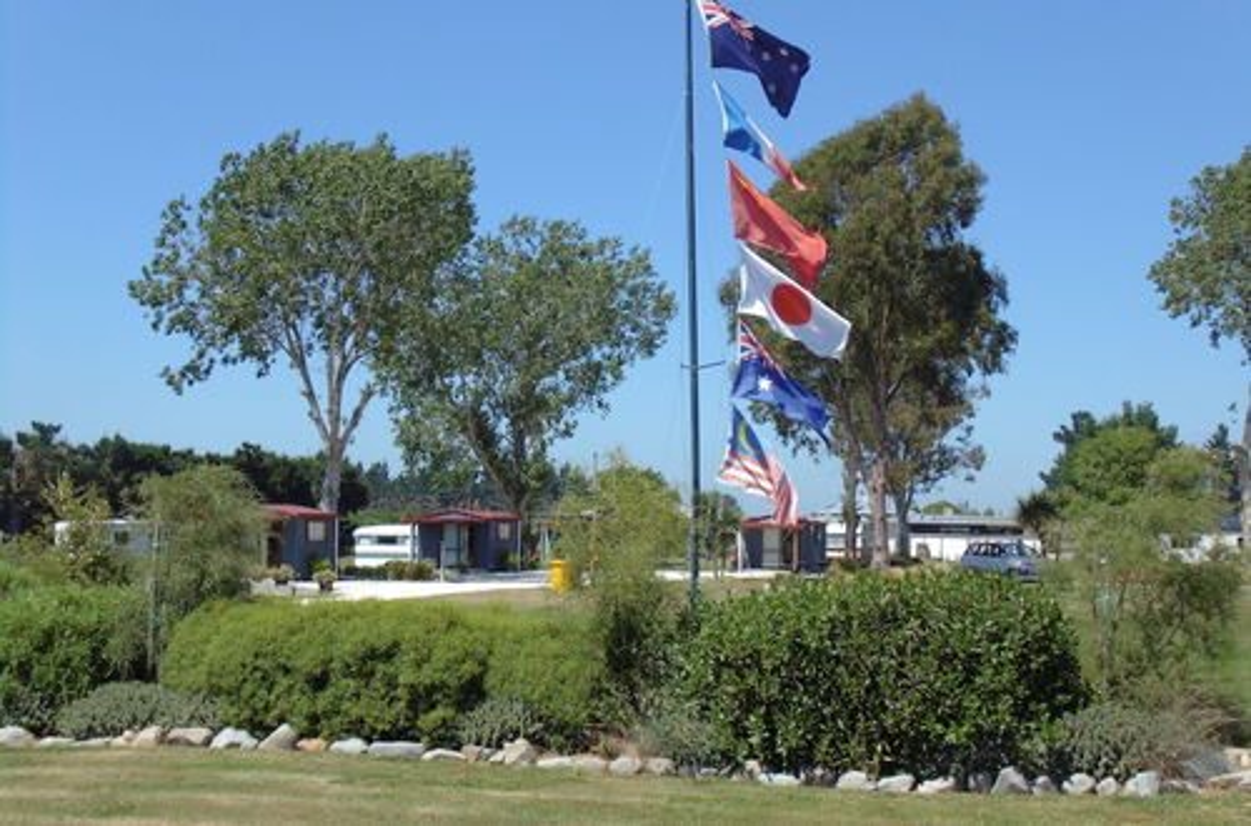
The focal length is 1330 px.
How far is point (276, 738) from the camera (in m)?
10.766
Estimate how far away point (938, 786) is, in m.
9.430
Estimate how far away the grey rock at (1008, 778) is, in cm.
939.8
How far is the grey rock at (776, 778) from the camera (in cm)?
978.1
